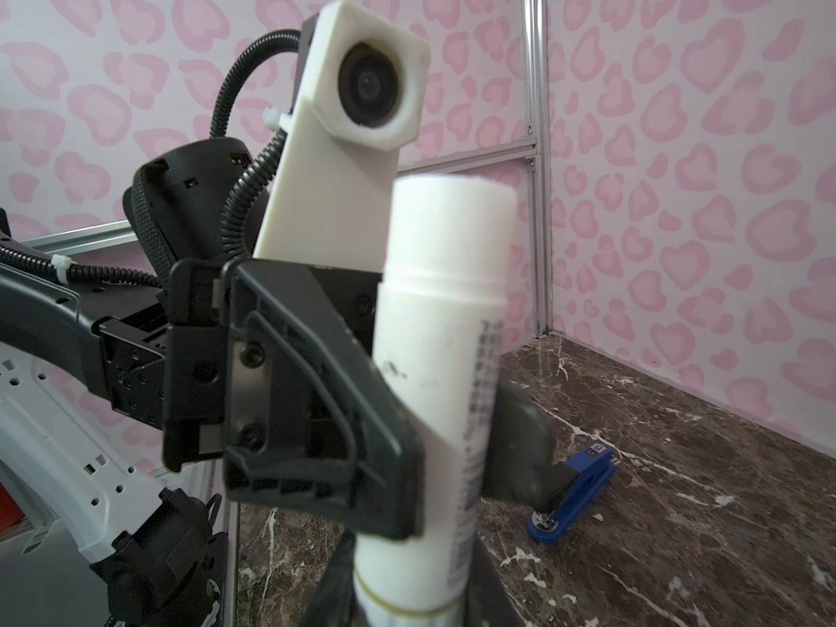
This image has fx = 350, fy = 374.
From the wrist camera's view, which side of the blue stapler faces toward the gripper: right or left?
left

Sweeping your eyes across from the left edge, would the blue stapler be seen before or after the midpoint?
after

